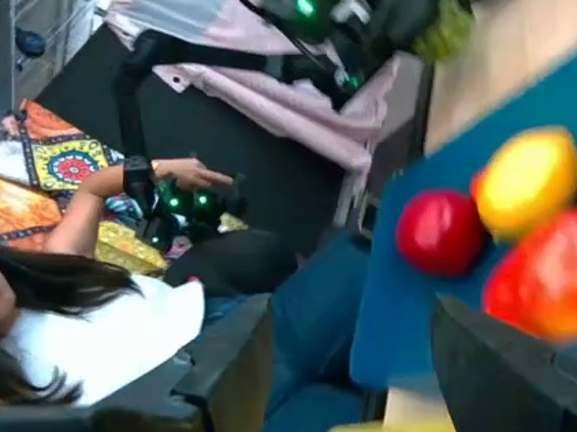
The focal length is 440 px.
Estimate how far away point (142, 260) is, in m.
1.387
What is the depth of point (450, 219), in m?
0.310
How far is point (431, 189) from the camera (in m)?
0.353
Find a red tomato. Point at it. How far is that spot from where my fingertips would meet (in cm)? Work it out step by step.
Where the fingertips would meet: pixel (359, 311), depth ≈ 10.9 cm
Red tomato: pixel (439, 233), depth ≈ 30.9 cm
Ahead = object depth − fingertip depth = 30.9 − 10.9 = 20.0 cm
Right of the fingertips ≈ 7.5 cm
Down from the fingertips ≈ -2.0 cm
Straight-line distance = √(ahead² + right² + down²) = √(20.0² + 7.5² + (-2.0)²) = 21.5 cm
